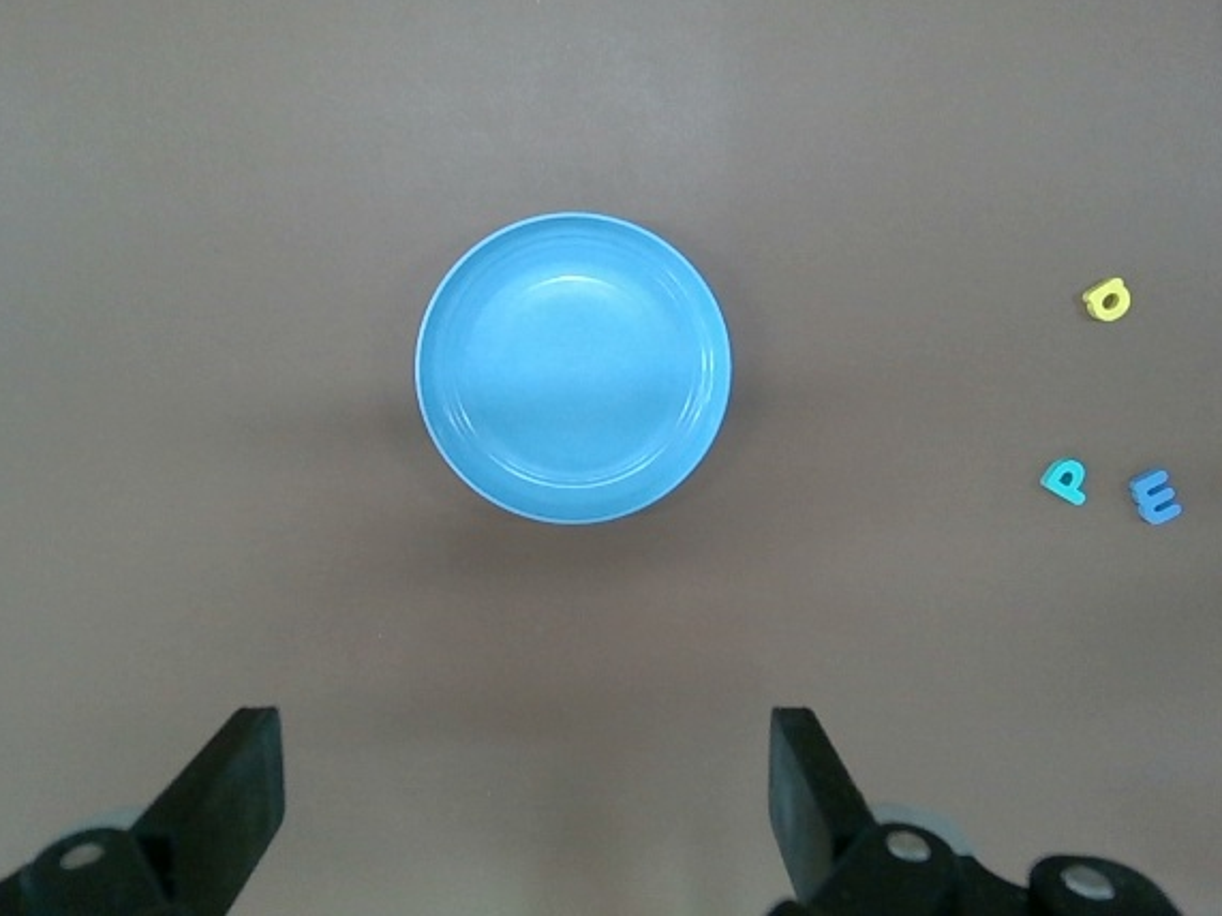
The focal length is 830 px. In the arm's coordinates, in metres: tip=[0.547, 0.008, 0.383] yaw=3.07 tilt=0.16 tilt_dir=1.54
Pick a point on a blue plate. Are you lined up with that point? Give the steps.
Blue plate: pixel (570, 343)
Spot straight below the gripper: (559, 365)
Offset right in the image: about 0.007 m
Offset up in the image: about 0.014 m
Image right, in the arm's axes = (cos(yaw), sin(yaw)) = (cos(3.07), sin(3.07)) = (-0.997, 0.072)
Image up, in the arm's axes = (-sin(yaw), cos(yaw)) = (-0.072, -0.997)
Move = offset right * image right + offset up * image up = 0.007 * (-0.997, 0.072) + 0.014 * (-0.072, -0.997) = (-0.008, -0.013) m
Goal = tip + move = (0.547, 0.008) + (-0.008, -0.013) = (0.539, -0.005) m
Distance to move = sqrt((-0.008)^2 + (-0.013)^2) = 0.015 m
Lined up (within 0.02 m)? 0.015 < 0.02, so yes
